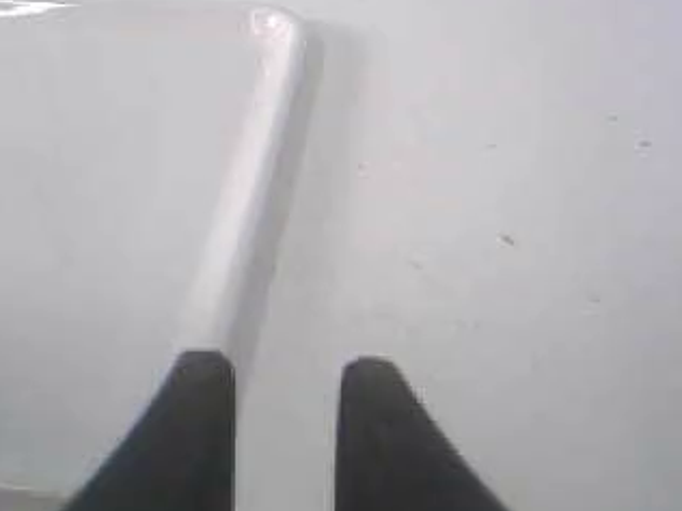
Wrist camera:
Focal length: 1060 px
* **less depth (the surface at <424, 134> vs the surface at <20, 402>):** the surface at <20, 402>
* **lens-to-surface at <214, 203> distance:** 0.395 meters
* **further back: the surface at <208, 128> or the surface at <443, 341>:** the surface at <208, 128>
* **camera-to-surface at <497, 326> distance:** 0.343 meters
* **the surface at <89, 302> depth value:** 0.358 meters
